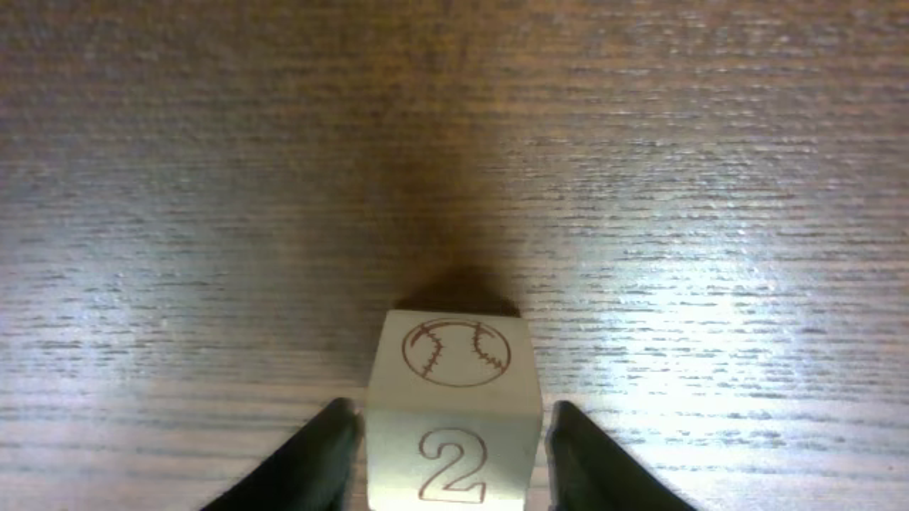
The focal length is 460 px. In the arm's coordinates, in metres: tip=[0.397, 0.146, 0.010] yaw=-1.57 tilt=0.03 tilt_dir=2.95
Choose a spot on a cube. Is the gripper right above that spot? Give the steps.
Cube: at (452, 396)
Where the gripper would land: (449, 423)
Gap right in the picture ≈ 0.000 m
Gap up in the picture ≈ 0.017 m
Picture right, in the arm's axes = (cos(yaw), sin(yaw)) = (cos(-1.57), sin(-1.57)) = (0.001, -1.000)
Picture up, in the arm's axes = (-sin(yaw), cos(yaw)) = (1.000, 0.001)
Move = gap right × picture right + gap up × picture up = 0.000 × (0.001, -1.000) + 0.017 × (1.000, 0.001) = (0.017, 0.000) m
Goal = tip + move = (0.397, 0.146) + (0.017, 0.000) = (0.414, 0.146) m
Length of the move = √(0.017² + 0.000²) = 0.017 m
Lined up (within 0.02 m)? 0.017 < 0.02, so yes
